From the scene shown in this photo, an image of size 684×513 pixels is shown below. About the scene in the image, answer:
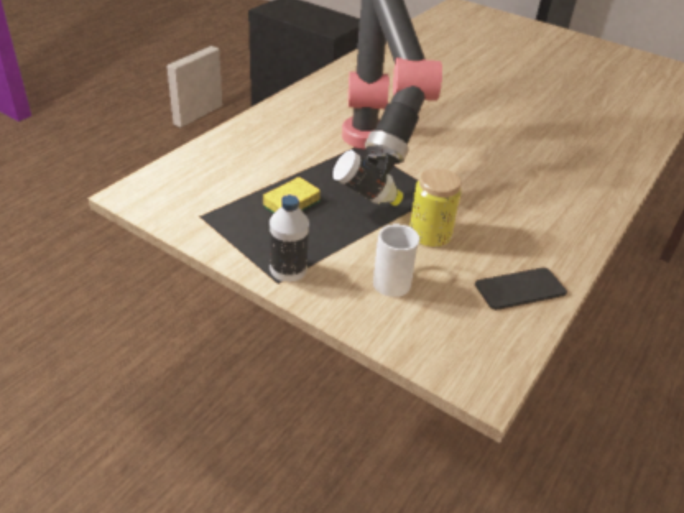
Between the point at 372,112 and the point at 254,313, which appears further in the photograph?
the point at 254,313

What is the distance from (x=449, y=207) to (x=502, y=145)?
44.7 centimetres

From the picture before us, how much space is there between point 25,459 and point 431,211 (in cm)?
125.9

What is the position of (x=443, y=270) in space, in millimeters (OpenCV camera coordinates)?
(186, 25, 1226)

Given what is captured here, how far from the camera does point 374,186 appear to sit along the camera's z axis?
4.120ft

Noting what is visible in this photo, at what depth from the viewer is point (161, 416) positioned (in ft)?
6.064

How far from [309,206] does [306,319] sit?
311 mm

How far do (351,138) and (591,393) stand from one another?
3.624ft

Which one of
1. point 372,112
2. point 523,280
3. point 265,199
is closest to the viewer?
point 523,280

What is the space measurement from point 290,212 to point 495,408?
1.463ft

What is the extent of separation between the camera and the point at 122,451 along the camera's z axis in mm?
1761

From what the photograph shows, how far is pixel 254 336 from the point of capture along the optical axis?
6.865ft

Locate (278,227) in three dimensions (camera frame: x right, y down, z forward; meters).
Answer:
(-0.105, -0.048, 1.109)

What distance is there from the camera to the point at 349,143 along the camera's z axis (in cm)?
152.9

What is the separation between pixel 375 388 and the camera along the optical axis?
1.967 m

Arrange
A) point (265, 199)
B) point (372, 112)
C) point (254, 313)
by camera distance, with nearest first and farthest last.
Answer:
1. point (265, 199)
2. point (372, 112)
3. point (254, 313)

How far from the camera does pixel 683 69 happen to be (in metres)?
1.977

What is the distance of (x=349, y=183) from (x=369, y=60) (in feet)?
1.090

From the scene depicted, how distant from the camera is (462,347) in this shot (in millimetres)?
1085

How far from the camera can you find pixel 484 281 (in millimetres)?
1196

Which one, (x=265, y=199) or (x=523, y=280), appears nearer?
(x=523, y=280)

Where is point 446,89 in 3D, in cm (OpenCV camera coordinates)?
(28.1, -45.0, 178.4)
